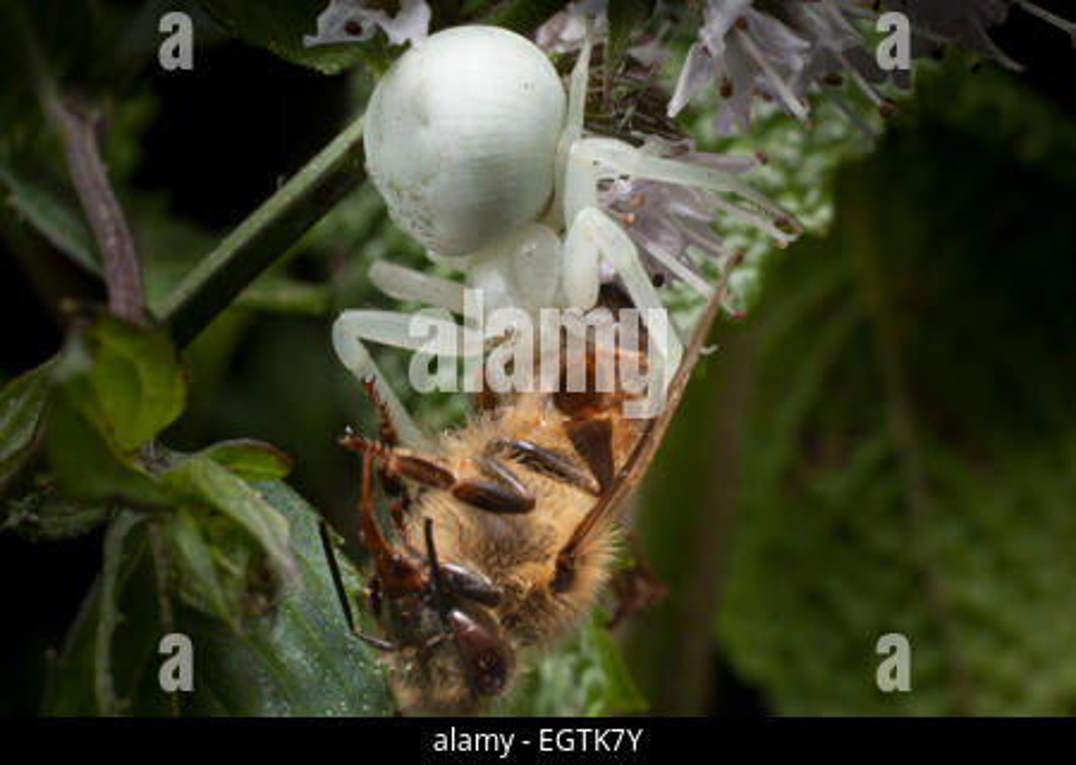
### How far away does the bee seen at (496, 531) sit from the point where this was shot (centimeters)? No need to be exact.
Somewhere near 5 centimeters.

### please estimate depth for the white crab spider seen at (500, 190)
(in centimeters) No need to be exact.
5 centimeters or so.

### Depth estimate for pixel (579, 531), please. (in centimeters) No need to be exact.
5 centimeters.

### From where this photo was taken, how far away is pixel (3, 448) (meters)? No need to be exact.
Depth: 0.05 meters.

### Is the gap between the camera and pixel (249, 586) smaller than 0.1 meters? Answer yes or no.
Yes

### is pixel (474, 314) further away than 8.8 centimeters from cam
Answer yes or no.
No

